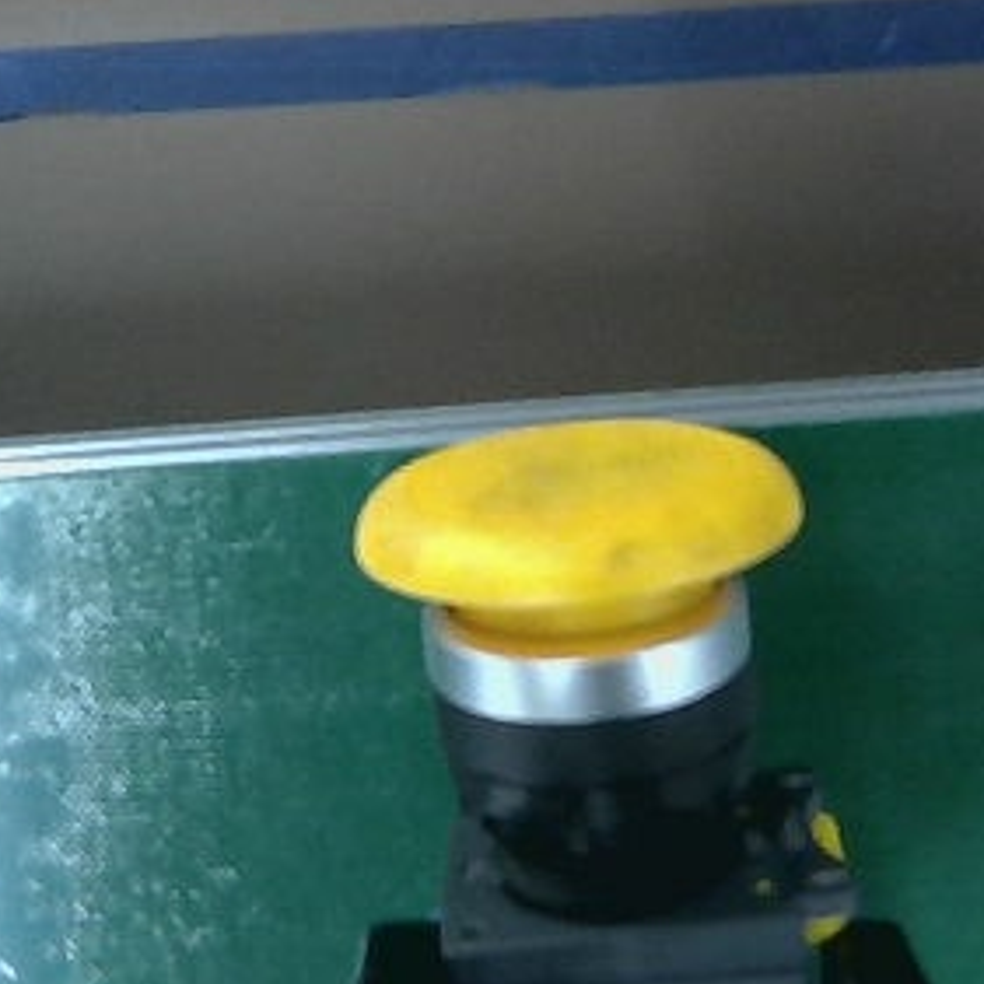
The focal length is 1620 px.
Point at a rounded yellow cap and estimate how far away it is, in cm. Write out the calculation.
Location: (593, 534)
Endpoints: (355, 535), (789, 535)
Span in pixels = 789 - 355 = 434 px
True span ≈ 4.0 cm
Depth = focal length * true span / span in pixels = 1620 * 4.0 / 434 = 14.9 cm
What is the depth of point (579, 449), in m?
0.153
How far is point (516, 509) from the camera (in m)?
0.145
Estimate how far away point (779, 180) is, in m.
0.235
